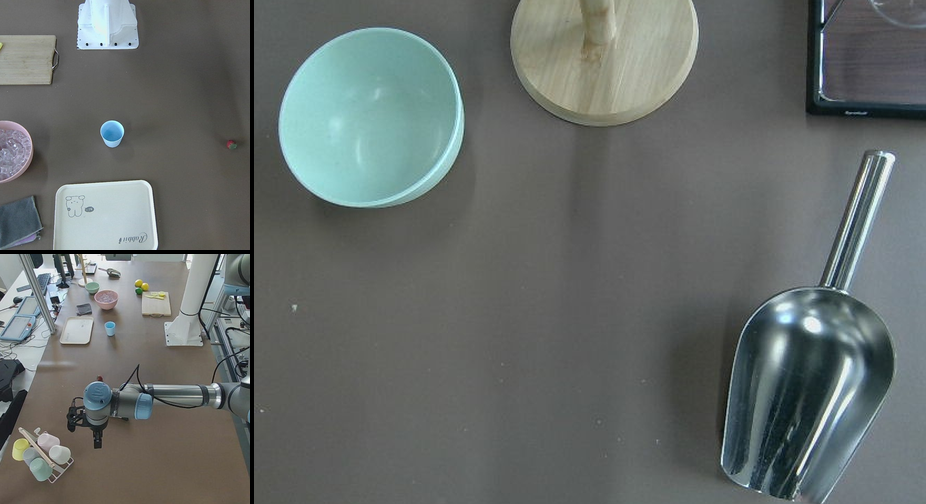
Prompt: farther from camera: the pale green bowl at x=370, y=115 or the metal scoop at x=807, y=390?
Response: the pale green bowl

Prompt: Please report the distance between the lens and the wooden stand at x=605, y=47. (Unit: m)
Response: approximately 0.405 meters

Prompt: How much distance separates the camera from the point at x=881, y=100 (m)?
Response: approximately 0.381 meters

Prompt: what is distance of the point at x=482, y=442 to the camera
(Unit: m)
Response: approximately 0.376 meters

